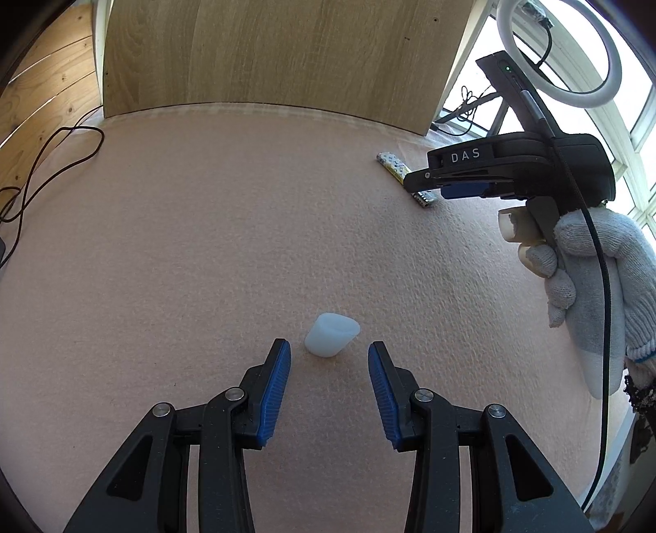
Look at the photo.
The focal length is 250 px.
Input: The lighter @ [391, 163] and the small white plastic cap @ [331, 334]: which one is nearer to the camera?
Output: The small white plastic cap.
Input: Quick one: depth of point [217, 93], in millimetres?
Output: 261 millimetres.
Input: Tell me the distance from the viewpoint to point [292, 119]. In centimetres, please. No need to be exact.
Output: 27 centimetres.
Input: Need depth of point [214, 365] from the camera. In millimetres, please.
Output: 120 millimetres.
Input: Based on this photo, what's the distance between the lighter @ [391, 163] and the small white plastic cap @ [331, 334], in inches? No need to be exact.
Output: 8 inches.
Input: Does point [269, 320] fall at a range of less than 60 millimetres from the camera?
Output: No.
